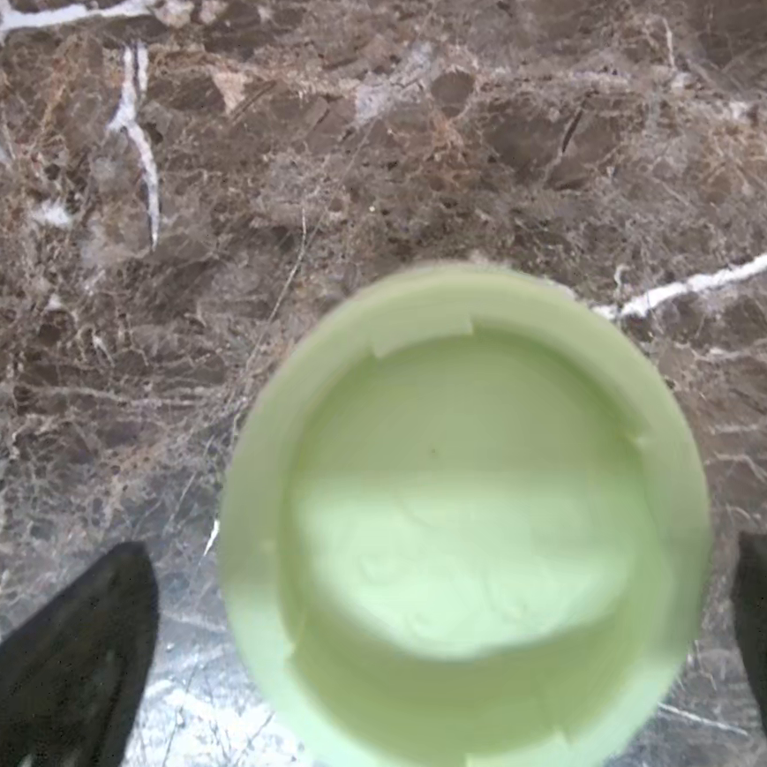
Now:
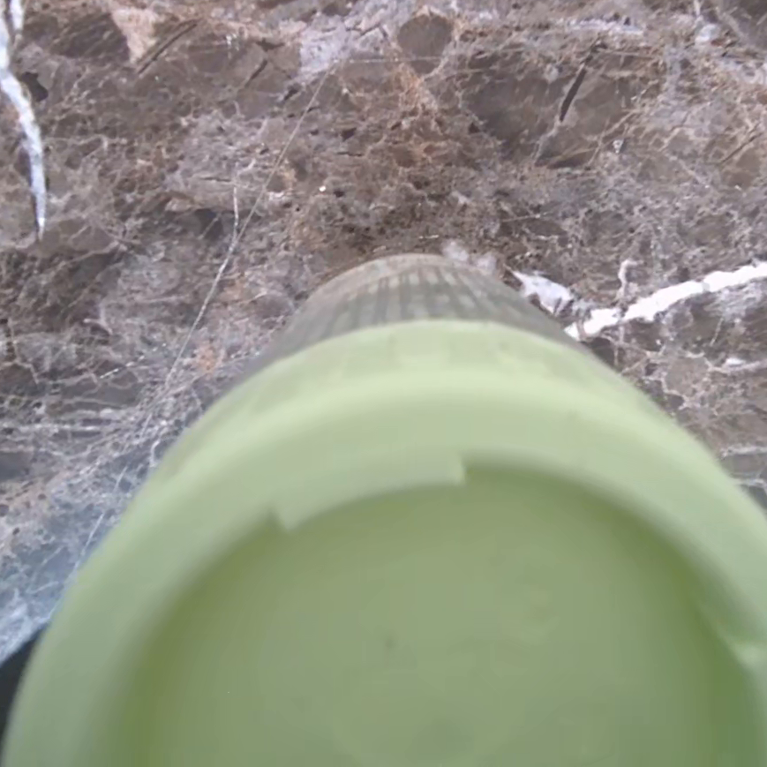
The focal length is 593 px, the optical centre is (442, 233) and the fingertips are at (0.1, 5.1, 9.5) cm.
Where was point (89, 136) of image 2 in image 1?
[193, 170]
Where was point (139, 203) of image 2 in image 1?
[229, 222]
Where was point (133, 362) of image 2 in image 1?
[221, 348]
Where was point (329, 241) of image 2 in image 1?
[377, 250]
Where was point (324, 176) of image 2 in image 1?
[373, 199]
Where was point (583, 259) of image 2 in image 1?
[585, 265]
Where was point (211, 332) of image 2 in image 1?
[283, 324]
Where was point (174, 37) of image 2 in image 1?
[259, 93]
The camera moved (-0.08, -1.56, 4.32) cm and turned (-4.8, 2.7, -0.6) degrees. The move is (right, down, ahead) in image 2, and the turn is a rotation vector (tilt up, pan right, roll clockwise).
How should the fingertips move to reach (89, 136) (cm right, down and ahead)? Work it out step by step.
Match in image 1: (193, 170)
Lens distortion: small
Corrected for the turn = (193, 170) rotated by (4.8, -2.7, 0.6) degrees = (157, 114)
Disparity in x = 157 - 89 = 68 px
Pixels from centre = 157 - 442 = -285 px
Depth = (focal length · move right - pixels from centre · move ahead) / disparity = (593 · (-0.08) - (-285) · 4.32) / 68 = (-47.44 - (-1231.2)) / 68 = 1183.76 / 68 = 17.4 cm
Right of the camera ≈ -10.4 cm
Down from the camera ≈ -2.7 cm
From the fingertips = (right, down, depth) - fingertips = (-10.4, -2.7, 17.4) - (0.1, 5.1, 9.5) = (-10.5, -7.8, 7.9) cm
Between the fingers? no
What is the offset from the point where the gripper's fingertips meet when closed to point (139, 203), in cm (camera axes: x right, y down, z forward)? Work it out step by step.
Match in image 1: (229, 222)
Lens distortion: small
Corrected for the turn = (229, 222) rotated by (4.8, -2.7, 0.6) degrees = (196, 169)
Disparity in x = 196 - 139 = 57 px
Pixels from centre = 196 - 442 = -246 px
Depth = (focal length · move right - pixels from centre · move ahead) / disparity = (593 · (-0.08) - (-246) · 4.32) / 57 = (-47.44 - (-1062.72)) / 57 = 1015.28 / 57 = 17.8 cm
Right of the camera = (x - centre x) · depth / focal length = (139 - 442) · 17.8 / 593 = -9.1 cm
Down from the camera = (y - centre y) · depth / focal length = (203 - 233) · 17.8 / 593 = -0.9 cm
From the fingertips = (right, down, depth) - fingertips = (-9.1, -0.9, 17.8) - (0.1, 5.1, 9.5) = (-9.2, -6.0, 8.3) cm
Between the fingers? no
